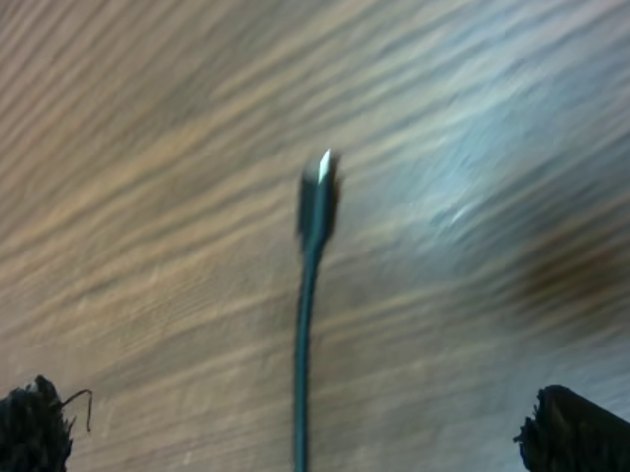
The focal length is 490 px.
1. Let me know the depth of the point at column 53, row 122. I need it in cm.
20.6
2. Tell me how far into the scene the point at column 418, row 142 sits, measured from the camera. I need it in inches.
5.9
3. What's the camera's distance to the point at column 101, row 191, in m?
0.198
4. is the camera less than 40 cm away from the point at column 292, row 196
Yep.
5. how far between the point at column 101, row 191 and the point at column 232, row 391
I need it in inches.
3.8
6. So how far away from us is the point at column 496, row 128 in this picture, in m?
0.141
